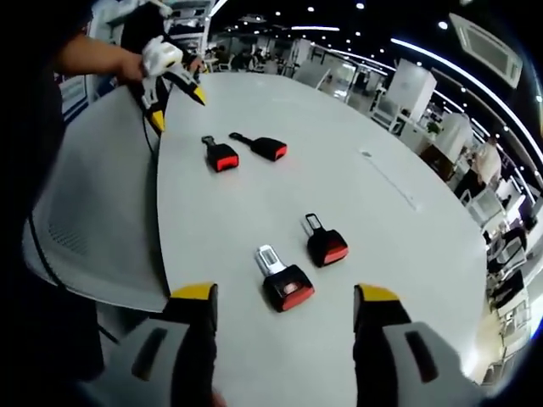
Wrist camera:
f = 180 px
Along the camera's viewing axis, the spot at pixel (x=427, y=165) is 733 millimetres out.
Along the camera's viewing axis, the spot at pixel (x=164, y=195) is 265 millimetres out.
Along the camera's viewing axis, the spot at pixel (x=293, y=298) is 182 millimetres out.
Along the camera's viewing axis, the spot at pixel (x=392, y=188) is 433 millimetres out.
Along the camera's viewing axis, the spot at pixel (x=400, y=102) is 3309 millimetres out.
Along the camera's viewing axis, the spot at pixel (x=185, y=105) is 551 millimetres out.
